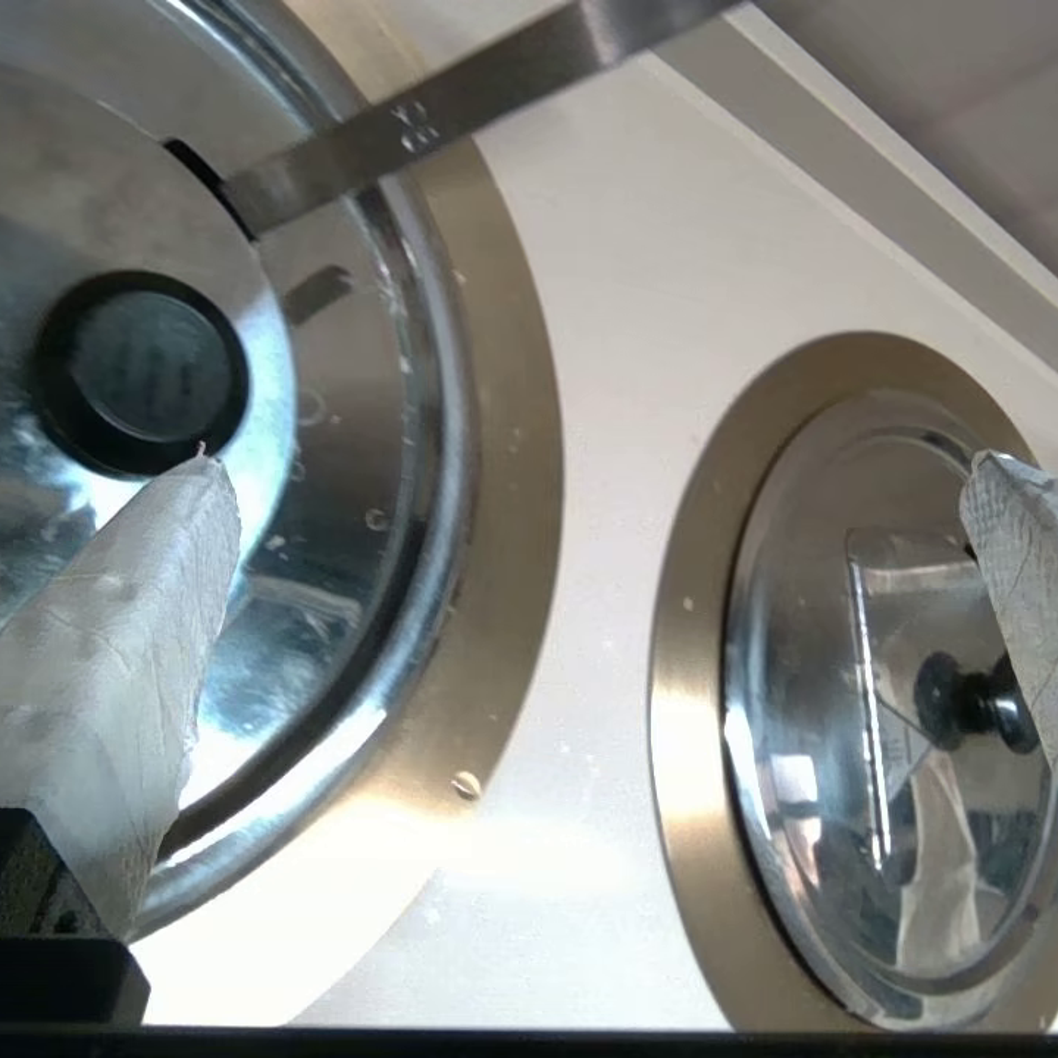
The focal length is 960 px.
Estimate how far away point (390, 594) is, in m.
0.249
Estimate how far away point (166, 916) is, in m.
0.205
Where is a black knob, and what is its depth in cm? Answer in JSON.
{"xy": [140, 372], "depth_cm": 21.2}
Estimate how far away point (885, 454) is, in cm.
39.3
